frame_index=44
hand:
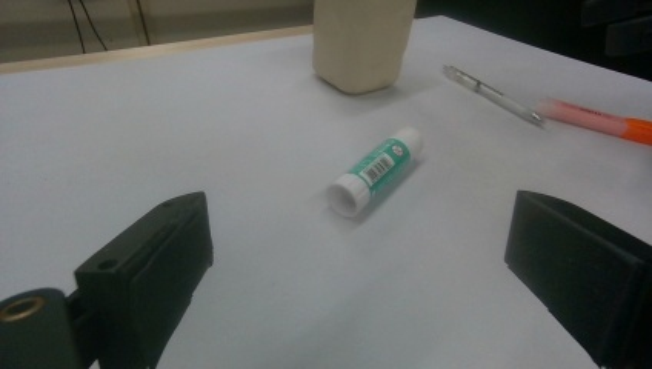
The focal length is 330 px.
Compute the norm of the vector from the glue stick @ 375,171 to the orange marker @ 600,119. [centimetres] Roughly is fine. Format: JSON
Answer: {"result_cm": 28}
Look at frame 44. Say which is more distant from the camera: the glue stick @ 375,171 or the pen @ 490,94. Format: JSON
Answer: {"result": "pen"}
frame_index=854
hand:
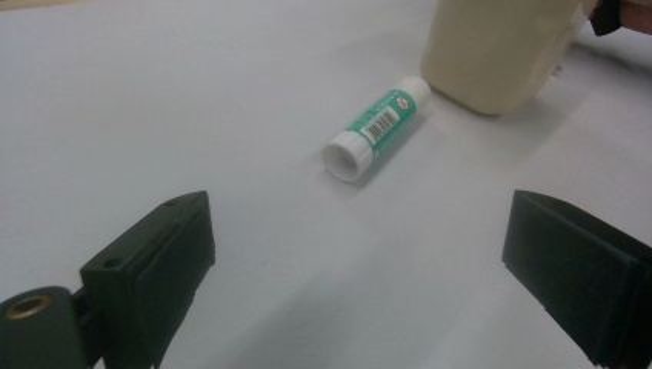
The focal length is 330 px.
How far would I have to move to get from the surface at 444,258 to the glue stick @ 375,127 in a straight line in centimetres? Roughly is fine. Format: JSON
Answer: {"result_cm": 8}
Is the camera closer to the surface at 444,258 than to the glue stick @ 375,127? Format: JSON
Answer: {"result": true}
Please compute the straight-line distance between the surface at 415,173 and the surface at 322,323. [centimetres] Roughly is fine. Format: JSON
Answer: {"result_cm": 11}
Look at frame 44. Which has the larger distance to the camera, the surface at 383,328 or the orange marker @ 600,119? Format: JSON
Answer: {"result": "orange marker @ 600,119"}
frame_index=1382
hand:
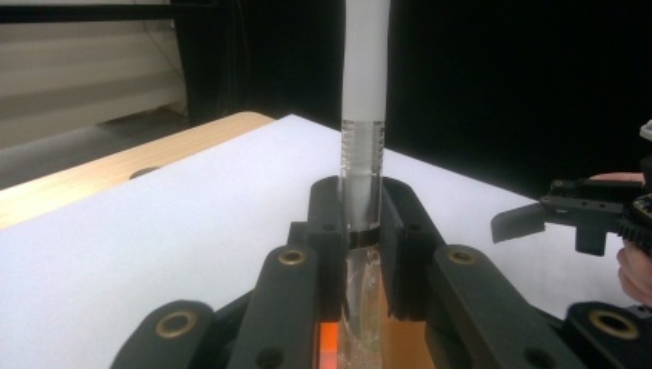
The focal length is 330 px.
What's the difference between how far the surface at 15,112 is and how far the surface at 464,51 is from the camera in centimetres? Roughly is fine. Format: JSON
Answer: {"result_cm": 52}
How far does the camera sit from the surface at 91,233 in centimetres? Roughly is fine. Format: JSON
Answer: {"result_cm": 29}
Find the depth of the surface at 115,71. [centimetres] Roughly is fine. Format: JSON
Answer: {"result_cm": 138}
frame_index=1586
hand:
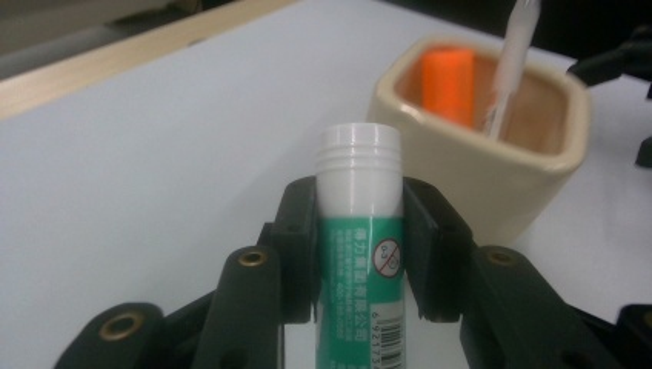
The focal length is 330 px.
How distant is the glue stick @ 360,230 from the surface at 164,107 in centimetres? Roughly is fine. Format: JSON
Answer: {"result_cm": 26}
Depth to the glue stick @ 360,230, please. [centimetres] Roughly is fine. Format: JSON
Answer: {"result_cm": 8}
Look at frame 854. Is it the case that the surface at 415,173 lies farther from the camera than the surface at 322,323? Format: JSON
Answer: {"result": true}
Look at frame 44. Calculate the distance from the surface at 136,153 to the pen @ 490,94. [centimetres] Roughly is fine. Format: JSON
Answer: {"result_cm": 36}
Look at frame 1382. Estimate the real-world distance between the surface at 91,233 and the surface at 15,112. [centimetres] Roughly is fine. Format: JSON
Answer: {"result_cm": 126}
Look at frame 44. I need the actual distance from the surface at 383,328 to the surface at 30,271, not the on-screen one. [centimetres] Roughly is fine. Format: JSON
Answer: {"result_cm": 18}
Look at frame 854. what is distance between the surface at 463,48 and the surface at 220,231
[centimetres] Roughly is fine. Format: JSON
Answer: {"result_cm": 19}
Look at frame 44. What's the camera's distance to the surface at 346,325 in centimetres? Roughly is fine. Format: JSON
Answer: {"result_cm": 16}
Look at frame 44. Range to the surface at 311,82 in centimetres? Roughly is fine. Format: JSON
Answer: {"result_cm": 37}
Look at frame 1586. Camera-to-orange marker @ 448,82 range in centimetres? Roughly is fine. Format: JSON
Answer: {"result_cm": 16}
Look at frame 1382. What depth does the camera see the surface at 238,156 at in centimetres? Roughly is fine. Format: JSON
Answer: {"result_cm": 43}
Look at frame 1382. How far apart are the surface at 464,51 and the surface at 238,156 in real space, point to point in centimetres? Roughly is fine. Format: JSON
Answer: {"result_cm": 48}
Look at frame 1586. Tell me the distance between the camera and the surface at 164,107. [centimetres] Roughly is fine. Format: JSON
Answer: {"result_cm": 29}
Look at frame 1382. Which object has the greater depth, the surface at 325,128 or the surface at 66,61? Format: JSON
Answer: {"result": "surface at 66,61"}
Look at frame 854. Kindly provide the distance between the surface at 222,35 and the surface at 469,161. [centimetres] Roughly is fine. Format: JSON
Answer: {"result_cm": 24}
